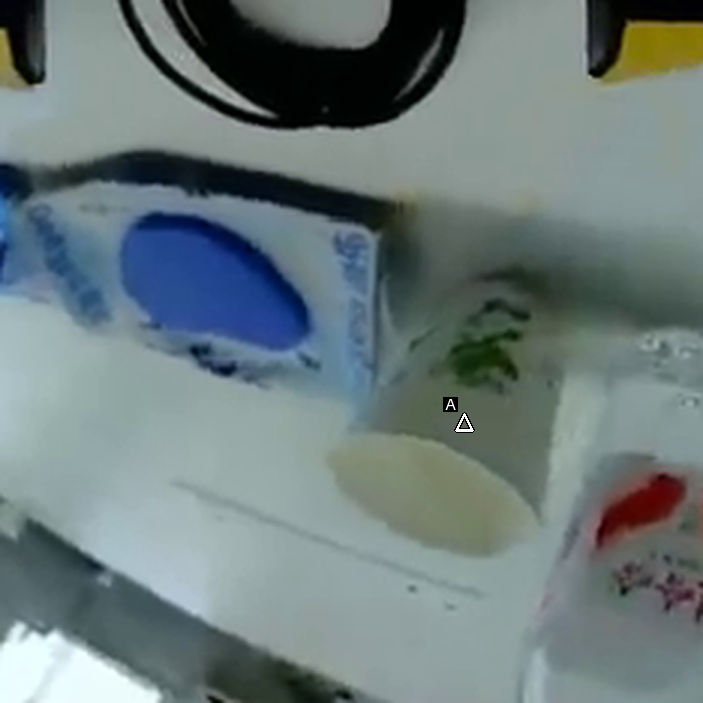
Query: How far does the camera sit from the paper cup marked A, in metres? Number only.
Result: 0.176
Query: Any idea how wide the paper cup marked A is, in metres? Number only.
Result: 0.058
